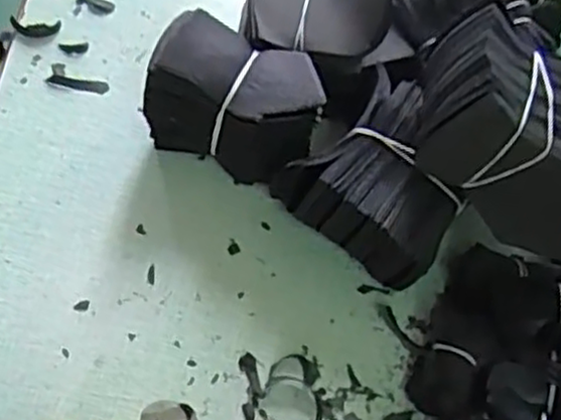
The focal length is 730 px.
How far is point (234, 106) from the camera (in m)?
0.568
